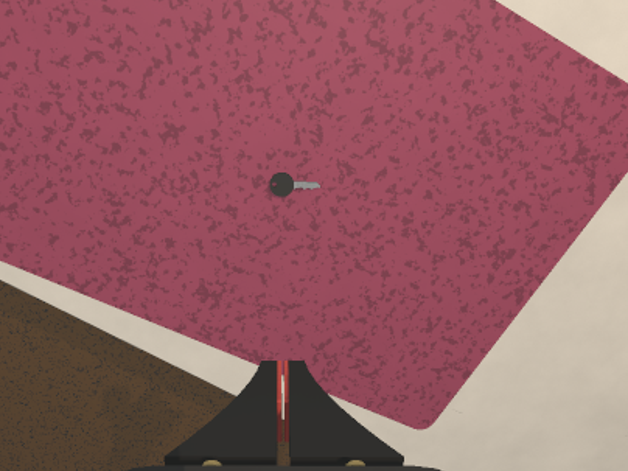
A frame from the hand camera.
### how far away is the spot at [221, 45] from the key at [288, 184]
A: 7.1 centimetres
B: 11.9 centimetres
B

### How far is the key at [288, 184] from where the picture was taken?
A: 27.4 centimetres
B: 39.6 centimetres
B

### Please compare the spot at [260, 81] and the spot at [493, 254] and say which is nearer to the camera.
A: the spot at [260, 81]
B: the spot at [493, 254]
A

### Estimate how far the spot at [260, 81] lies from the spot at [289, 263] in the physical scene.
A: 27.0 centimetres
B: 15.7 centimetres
B

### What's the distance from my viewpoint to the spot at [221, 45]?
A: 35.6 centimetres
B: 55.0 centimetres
A

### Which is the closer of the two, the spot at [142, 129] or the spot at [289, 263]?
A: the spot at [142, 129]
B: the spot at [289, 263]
A

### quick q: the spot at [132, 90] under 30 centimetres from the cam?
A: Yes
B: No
B

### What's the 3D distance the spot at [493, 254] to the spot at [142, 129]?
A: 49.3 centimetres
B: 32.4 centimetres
B

